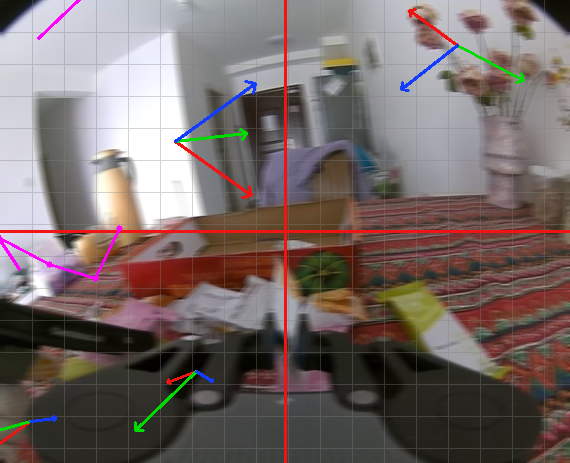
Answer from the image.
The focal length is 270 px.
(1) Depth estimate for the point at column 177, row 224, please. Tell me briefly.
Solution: Around 48.5 centimeters.
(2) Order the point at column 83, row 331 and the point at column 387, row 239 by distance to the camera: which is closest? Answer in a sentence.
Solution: Pretty sure it's the point at column 83, row 331.
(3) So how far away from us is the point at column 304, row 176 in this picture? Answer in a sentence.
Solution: It's about 122.7 centimeters away.
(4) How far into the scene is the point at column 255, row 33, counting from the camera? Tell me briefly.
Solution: Close to 263.8 centimeters.
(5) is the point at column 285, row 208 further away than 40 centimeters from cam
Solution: yep
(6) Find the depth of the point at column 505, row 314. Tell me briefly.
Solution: Approximately 19.7 centimeters.
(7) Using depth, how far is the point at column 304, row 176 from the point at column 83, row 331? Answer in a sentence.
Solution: I get 120.8 centimeters.
